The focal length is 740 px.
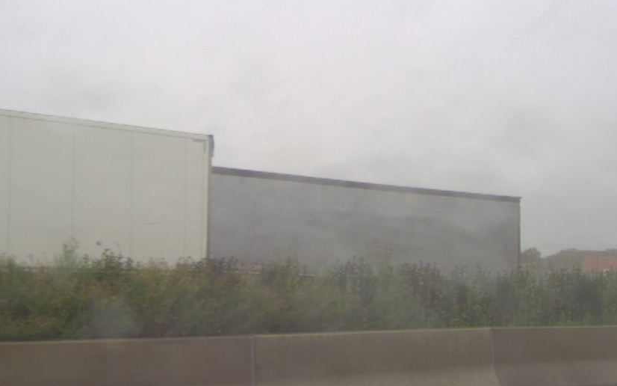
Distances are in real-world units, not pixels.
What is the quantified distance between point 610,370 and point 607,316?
3.14 ft

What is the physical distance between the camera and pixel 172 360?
6690mm

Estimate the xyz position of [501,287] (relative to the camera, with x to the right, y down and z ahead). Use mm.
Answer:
(2674, 1284, 10566)

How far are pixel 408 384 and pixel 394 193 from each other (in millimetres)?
16374

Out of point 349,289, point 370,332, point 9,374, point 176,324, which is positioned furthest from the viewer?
point 349,289

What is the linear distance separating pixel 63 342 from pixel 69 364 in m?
0.19

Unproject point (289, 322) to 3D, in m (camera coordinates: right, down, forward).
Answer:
(-0.21, 1.32, 7.80)

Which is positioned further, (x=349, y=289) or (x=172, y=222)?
(x=172, y=222)

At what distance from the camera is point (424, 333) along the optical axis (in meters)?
8.67

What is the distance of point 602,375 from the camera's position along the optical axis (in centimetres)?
1023

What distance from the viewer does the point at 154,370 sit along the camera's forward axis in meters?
6.59

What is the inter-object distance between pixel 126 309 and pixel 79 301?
0.46 m

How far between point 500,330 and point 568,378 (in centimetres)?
126

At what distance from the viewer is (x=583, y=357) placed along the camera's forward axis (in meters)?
10.2

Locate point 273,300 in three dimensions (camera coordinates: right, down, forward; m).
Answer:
(-0.38, 1.09, 7.75)

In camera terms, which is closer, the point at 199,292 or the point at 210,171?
the point at 199,292

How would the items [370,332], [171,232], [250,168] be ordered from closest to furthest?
[370,332] < [171,232] < [250,168]

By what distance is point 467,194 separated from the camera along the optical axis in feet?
86.6

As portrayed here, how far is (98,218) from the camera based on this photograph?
14.0 metres

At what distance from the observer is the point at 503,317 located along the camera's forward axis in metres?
10.1

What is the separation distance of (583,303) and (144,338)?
7.19 m

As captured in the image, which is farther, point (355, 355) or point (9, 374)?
point (355, 355)

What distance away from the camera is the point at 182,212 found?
49.6 ft
